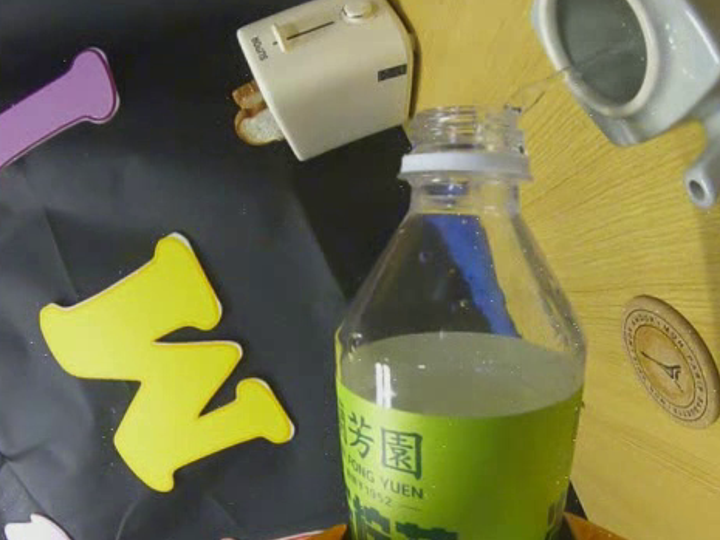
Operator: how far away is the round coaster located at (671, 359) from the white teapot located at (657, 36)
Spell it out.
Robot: twenty-five centimetres
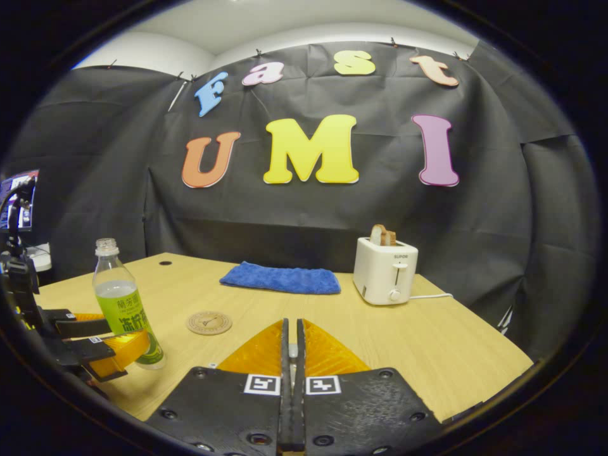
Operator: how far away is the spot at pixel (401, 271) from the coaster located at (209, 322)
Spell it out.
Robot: forty-four centimetres
